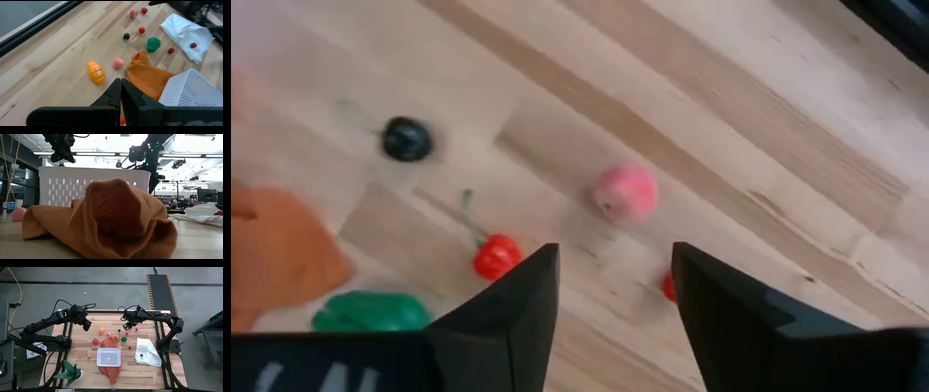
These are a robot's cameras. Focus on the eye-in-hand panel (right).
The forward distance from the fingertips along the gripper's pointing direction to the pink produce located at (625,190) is 0.094 m.
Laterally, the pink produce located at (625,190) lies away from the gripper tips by 0.011 m right.
